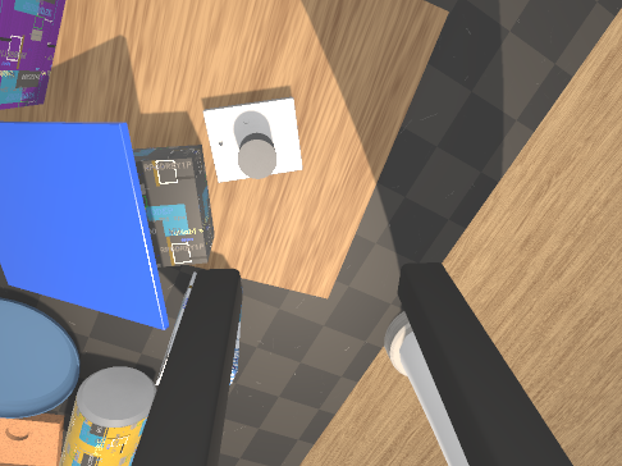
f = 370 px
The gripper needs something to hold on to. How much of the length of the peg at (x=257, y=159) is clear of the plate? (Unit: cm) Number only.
4

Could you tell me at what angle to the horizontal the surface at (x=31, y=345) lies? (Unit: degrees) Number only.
0

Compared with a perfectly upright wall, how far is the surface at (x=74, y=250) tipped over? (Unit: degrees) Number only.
60

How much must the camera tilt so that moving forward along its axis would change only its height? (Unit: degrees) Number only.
24

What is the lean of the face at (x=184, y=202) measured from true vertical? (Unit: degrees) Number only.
90

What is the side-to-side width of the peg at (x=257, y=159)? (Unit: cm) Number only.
3

